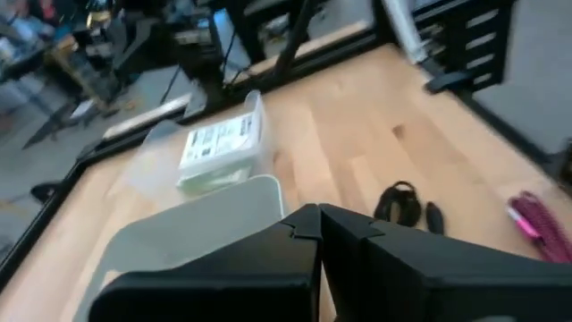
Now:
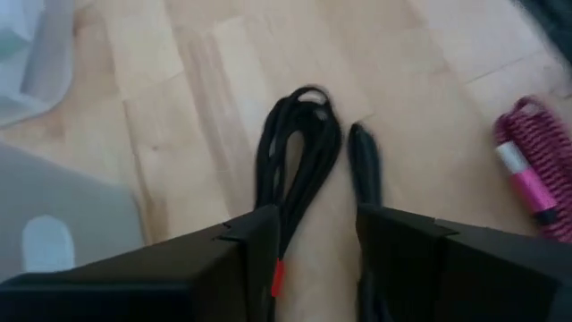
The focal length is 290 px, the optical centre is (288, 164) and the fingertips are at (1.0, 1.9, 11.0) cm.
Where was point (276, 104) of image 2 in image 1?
[384, 191]
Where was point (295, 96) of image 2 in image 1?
[395, 186]
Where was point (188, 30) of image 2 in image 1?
[335, 160]
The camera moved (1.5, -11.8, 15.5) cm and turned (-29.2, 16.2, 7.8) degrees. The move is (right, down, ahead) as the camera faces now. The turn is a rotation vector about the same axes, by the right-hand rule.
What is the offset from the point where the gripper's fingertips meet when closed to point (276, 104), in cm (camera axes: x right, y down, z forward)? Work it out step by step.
In image 1: (384, 191)
Lens distortion: small
Without the rotation = (384, 191) rotated by (29.2, -16.2, -7.8) degrees = (294, 29)
Disparity in y = 29 − 104 = -75 px
Pixels from centre = 29 − 164 = -135 px
Depth = (focal length × move down − pixels from centre × move ahead) ÷ disparity = (290 × (-11.8) − (-135) × 15.5) ÷ (-75) = (-3422 − (-2092.5)) ÷ (-75) = -1329.5 ÷ (-75) = 17.7 cm
Right of the camera = (x − centre x) × depth ÷ focal length = (276 − 288) × 17.7 ÷ 290 = -0.7 cm
Down from the camera = (y − centre y) × depth ÷ focal length = (104 − 164) × 17.7 ÷ 290 = -3.7 cm
From the fingertips = (right, down, depth) − fingertips = (-0.7, -3.7, 17.7) − (1.0, 1.9, 11.0) = (-1.7, -5.6, 6.7) cm
Would the fingertips close on that exact spot? no
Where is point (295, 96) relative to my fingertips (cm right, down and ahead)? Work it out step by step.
In image 1: (395, 186)
Lens distortion: small
Without the rotation = (395, 186) rotated by (29.2, -16.2, -7.8) degrees = (305, 22)
Disparity in y = 22 − 96 = -74 px
Pixels from centre = 22 − 164 = -142 px
Depth = (focal length × move down − pixels from centre × move ahead) ÷ disparity = (290 × (-11.8) − (-142) × 15.5) ÷ (-74) = (-3422 − (-2201)) ÷ (-74) = -1221 ÷ (-74) = 16.5 cm
Right of the camera = (x − centre x) × depth ÷ focal length = (295 − 288) × 16.5 ÷ 290 = 0.4 cm
Down from the camera = (y − centre y) × depth ÷ focal length = (96 − 164) × 16.5 ÷ 290 = -3.9 cm
From the fingertips = (right, down, depth) − fingertips = (0.4, -3.9, 16.5) − (1.0, 1.9, 11.0) = (-0.6, -5.8, 5.5) cm
Would the fingertips close on that exact spot? no
